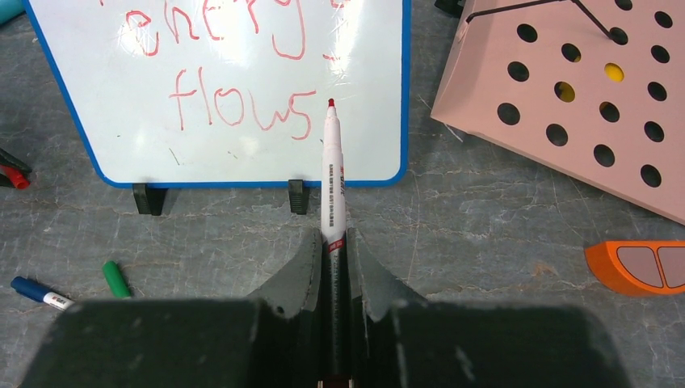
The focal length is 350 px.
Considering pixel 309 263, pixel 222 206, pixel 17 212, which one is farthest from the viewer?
pixel 17 212

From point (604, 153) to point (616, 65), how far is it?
0.090 meters

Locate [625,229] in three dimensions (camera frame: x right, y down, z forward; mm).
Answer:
(241, 29, 293)

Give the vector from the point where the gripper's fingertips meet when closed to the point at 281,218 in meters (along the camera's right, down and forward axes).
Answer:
(-0.055, 0.005, 0.184)

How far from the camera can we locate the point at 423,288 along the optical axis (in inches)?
11.63

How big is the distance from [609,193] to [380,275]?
310 millimetres

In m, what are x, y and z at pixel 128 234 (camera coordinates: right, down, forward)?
(-0.213, 0.039, 0.347)

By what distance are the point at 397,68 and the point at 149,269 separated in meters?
0.288

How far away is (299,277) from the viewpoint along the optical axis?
91 millimetres

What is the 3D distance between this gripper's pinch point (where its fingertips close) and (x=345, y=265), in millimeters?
45

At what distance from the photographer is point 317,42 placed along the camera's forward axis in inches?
10.27

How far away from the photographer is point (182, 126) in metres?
0.306

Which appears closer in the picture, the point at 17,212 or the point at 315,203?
the point at 315,203

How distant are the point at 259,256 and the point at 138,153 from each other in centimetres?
14.9

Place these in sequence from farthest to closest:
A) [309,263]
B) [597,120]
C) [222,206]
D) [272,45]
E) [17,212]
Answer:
[17,212] → [222,206] → [597,120] → [272,45] → [309,263]

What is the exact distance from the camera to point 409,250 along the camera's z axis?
0.308 m

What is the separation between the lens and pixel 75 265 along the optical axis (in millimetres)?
342

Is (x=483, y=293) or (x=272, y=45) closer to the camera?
(x=272, y=45)

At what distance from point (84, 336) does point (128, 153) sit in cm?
34.4

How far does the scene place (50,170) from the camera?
38.7cm

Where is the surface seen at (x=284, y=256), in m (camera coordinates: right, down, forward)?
(-0.051, 0.056, 0.319)

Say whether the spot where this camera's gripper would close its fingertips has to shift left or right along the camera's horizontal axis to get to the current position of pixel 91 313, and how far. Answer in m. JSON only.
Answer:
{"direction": "left", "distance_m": 0.023}

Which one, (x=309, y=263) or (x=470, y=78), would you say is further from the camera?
(x=470, y=78)

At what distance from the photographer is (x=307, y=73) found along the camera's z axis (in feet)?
0.894

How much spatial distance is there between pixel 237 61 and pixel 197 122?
0.066 meters

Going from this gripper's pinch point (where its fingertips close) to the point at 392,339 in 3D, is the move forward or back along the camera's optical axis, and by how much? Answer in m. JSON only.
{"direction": "back", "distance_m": 0.117}

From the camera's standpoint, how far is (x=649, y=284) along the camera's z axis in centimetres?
24.8
